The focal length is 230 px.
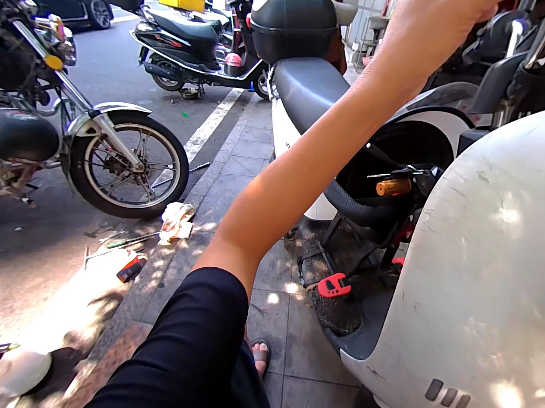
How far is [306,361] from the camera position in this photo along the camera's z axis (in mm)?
835

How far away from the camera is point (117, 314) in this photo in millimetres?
954

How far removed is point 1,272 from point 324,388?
1502mm

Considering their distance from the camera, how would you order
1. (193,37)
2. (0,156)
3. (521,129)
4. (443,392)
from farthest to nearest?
1. (193,37)
2. (0,156)
3. (443,392)
4. (521,129)

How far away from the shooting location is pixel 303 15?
909mm

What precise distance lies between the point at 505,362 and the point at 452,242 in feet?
0.511

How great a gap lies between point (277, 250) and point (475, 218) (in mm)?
981

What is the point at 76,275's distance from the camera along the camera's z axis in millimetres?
1030

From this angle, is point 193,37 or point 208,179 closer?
point 208,179

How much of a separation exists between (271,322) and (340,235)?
1.468 feet

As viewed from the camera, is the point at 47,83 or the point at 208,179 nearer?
the point at 47,83

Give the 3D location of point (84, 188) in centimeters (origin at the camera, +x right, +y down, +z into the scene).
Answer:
(-94.5, -7.9, 115.4)

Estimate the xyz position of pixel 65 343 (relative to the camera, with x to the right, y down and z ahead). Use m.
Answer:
(-0.785, 0.531, 0.872)

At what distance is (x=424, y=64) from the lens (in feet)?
0.586

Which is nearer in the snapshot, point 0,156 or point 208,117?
point 0,156

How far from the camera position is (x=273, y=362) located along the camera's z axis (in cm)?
83.3

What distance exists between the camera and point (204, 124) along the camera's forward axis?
2250 millimetres

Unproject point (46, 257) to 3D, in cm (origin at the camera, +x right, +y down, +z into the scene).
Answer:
(-115.6, 27.1, 117.2)

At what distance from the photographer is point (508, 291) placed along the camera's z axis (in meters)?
0.239

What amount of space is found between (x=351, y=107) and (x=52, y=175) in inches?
83.87

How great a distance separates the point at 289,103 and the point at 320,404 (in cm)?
101.7

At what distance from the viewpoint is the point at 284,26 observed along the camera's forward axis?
0.916 m

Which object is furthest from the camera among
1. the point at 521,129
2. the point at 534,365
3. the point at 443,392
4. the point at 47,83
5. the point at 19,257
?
the point at 19,257
